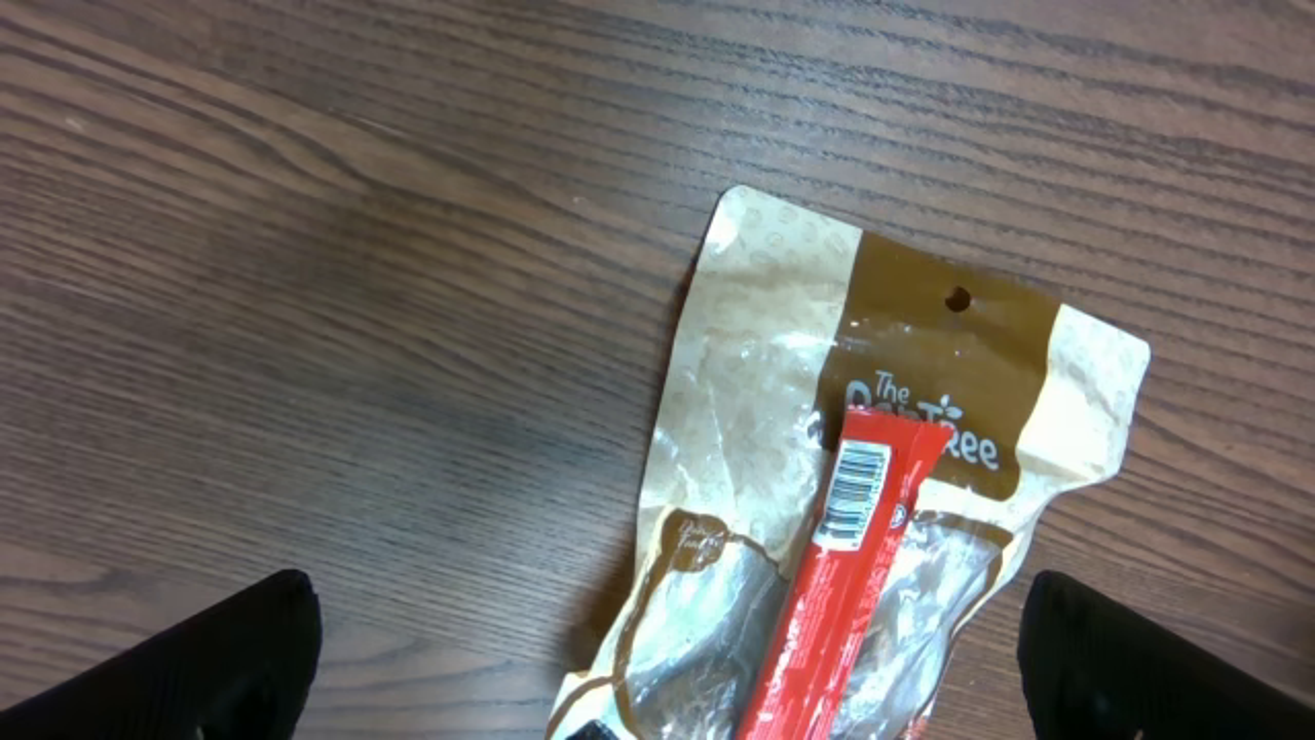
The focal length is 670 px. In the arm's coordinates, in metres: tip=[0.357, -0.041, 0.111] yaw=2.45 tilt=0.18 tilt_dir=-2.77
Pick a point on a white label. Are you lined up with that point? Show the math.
White label: pixel (859, 459)
Going straight down, the gripper lands at: (624, 365)
Offset right in the picture ~ 0.063 m
Offset up in the picture ~ -0.017 m
Picture right, in the arm's axes = (cos(yaw), sin(yaw)) = (cos(2.45), sin(2.45)) = (-0.770, 0.638)
Picture up, in the arm's axes = (-sin(yaw), cos(yaw)) = (-0.638, -0.770)
Move = offset right * picture right + offset up * picture up = 0.063 * (-0.770, 0.638) + (-0.017) * (-0.638, -0.770) = (-0.038, 0.053) m
Target = tip + move = (0.357, -0.041) + (-0.038, 0.053) = (0.319, 0.012) m
Distance to move = sqrt((-0.038)**2 + 0.053**2) = 0.065 m
Lined up (within 0.02 m)? 0.065 >= 0.02, so no
